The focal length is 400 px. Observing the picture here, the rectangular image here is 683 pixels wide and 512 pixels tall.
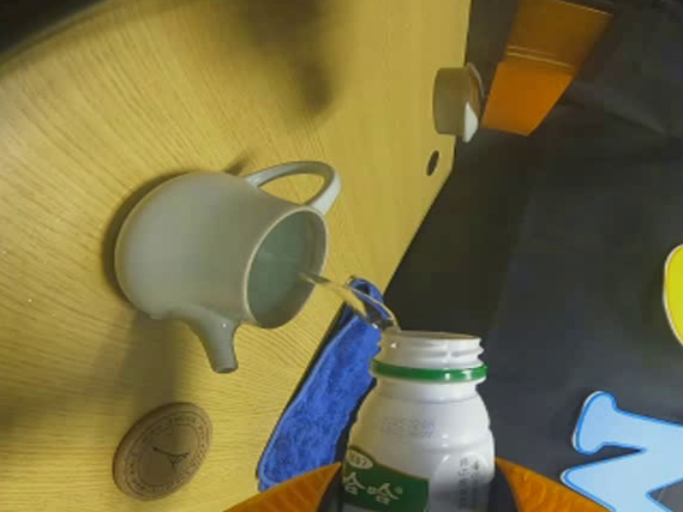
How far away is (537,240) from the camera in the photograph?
65.9 centimetres

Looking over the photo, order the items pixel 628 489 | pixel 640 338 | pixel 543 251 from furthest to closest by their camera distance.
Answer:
pixel 543 251
pixel 640 338
pixel 628 489

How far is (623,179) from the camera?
27.86 inches

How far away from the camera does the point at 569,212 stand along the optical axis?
70.7 cm

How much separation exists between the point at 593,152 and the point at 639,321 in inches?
19.17

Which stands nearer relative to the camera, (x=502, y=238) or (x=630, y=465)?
(x=630, y=465)

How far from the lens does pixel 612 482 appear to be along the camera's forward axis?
330 millimetres

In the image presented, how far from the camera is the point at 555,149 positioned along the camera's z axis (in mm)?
789

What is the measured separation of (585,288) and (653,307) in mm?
125

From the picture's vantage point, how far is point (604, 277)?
22.13 inches

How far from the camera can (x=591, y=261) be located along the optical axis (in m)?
0.596

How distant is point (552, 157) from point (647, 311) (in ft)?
1.505

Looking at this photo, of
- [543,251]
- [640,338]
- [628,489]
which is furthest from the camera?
[543,251]

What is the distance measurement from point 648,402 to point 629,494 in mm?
152

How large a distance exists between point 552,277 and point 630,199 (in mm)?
343

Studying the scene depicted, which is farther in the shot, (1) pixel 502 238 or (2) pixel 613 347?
(1) pixel 502 238

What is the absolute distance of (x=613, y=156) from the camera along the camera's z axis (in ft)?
2.394

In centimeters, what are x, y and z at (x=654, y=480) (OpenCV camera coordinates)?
(40.7, 30.2, 31.0)

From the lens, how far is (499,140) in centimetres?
84.0

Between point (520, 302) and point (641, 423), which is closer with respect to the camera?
point (641, 423)

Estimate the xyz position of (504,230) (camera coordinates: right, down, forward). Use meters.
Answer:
(0.297, -0.065, 0.694)

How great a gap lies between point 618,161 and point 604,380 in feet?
1.967

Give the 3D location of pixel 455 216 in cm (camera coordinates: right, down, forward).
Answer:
(20.9, -9.1, 72.2)
